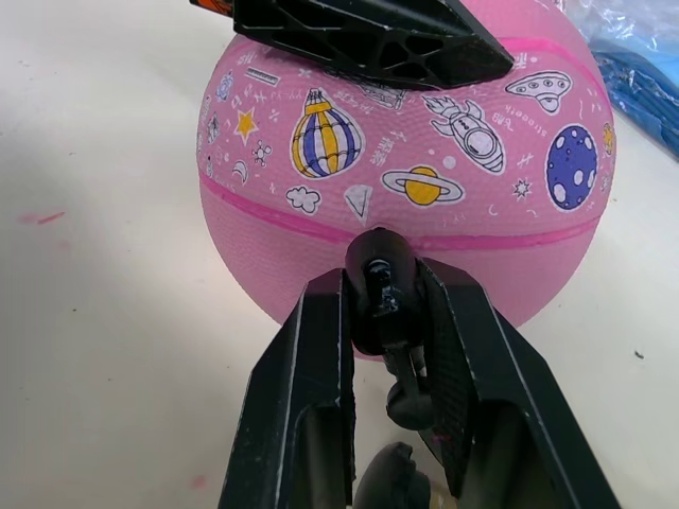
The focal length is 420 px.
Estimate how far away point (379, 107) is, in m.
0.109
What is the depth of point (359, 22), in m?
0.101
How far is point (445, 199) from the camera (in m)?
0.105
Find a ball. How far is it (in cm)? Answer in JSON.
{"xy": [491, 174], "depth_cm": 10.6}
